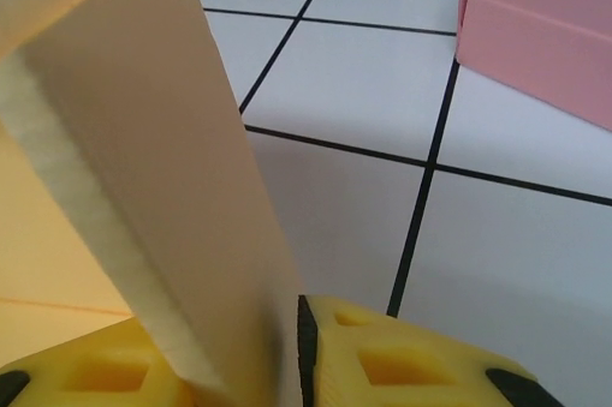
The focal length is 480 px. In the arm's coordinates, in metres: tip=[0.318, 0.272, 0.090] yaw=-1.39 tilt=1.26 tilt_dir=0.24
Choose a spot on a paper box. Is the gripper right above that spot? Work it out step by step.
Paper box: pixel (60, 167)
Spot straight below the gripper: (256, 322)
Error right in the picture ≈ -0.009 m
Error up in the picture ≈ -0.012 m (measured parallel to the ground, though from here the point appears above the landing spot)
Picture right, in the arm's axes = (cos(yaw), sin(yaw)) = (cos(-1.39), sin(-1.39)) = (0.180, -0.984)
Picture up, in the arm's axes = (-sin(yaw), cos(yaw)) = (0.984, 0.180)
Move = error right × picture right + error up × picture up = -0.009 × (0.180, -0.984) + (-0.012) × (0.984, 0.180) = (-0.013, 0.007) m
Goal = tip + move = (0.318, 0.272) + (-0.013, 0.007) = (0.305, 0.279) m
Distance to move = √((-0.013)² + 0.007²) = 0.015 m
Lined up (within 0.02 m)? 0.015 < 0.02, so yes
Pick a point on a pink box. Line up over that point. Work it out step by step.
Pink box: pixel (544, 25)
Spot straight below the gripper: (256, 322)
Error right in the picture ≈ 0.122 m
Error up in the picture ≈ 0.139 m
Picture right, in the arm's axes = (cos(yaw), sin(yaw)) = (cos(-1.39), sin(-1.39)) = (0.180, -0.984)
Picture up, in the arm's axes = (-sin(yaw), cos(yaw)) = (0.984, 0.180)
Move = error right × picture right + error up × picture up = 0.122 × (0.180, -0.984) + 0.139 × (0.984, 0.180) = (0.159, -0.095) m
Goal = tip + move = (0.318, 0.272) + (0.159, -0.095) = (0.477, 0.177) m
Distance to move = √(0.159² + (-0.095)²) = 0.185 m
Lined up before the move (within 0.02 m)? 0.185 ≥ 0.02, so no
